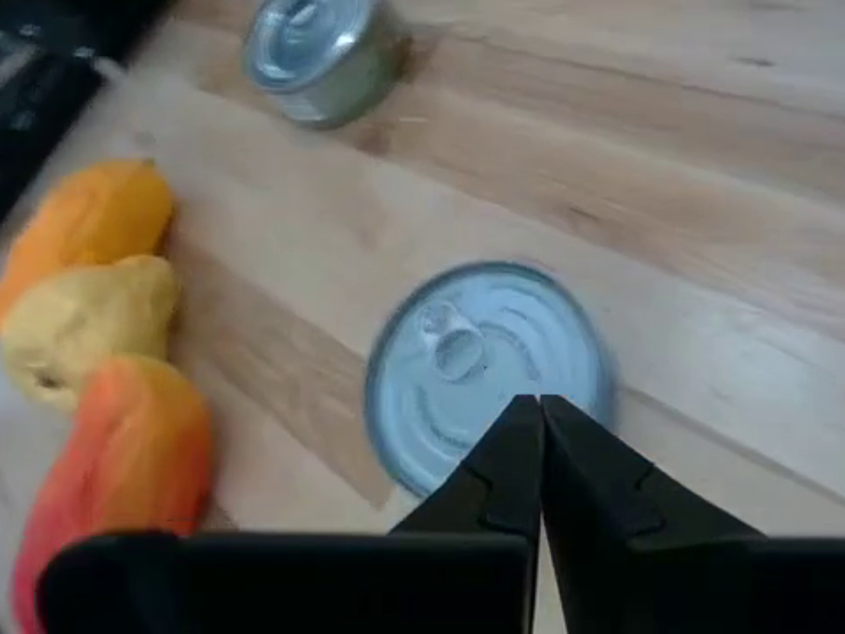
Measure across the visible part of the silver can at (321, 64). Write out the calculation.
True size ~ 8.4 cm
Edges: (243, 64), (400, 64)
Size in pixels = 400 - 243 = 157 px
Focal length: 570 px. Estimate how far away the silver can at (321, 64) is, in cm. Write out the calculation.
Depth = focal length * true size / size in pixels = 570 * 8.4 / 157 = 30.5 cm
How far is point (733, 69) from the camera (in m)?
0.23
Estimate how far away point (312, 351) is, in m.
0.27
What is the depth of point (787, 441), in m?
0.18
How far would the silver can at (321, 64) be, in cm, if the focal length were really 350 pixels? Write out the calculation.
Depth = focal length * true size / size in pixels = 350 * 8.4 / 157 = 18.7 cm
